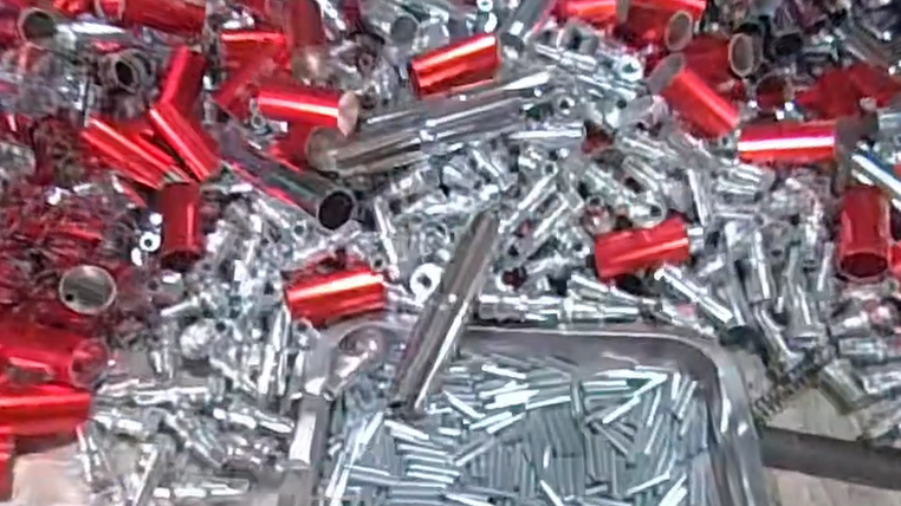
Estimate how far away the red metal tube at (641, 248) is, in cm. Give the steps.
Edges: (592, 260), (689, 236)
True span ≈ 6.6 cm
Span in the image = √((689 - 592)² + (260 - 236)²) = 100 px
Focal length ≈ 750 px
Depth = focal length × true span / span in the image = 750 × 6.6 / 100 = 49.5 cm
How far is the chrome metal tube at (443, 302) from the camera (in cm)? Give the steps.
Edges: (492, 212), (401, 412)
True span ≈ 13.4 cm
Span in the image = √((492 - 401)² + (412 - 212)²) = 220 px
Depth = focal length × true span / span in the image = 750 × 13.4 / 220 = 45.7 cm
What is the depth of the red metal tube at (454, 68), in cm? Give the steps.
Edges: (411, 80), (500, 50)
True span ≈ 6.5 cm
Span in the image = √((500 - 411)² + (80 - 50)²) = 94 px
Depth = focal length × true span / span in the image = 750 × 6.5 / 94 = 51.9 cm
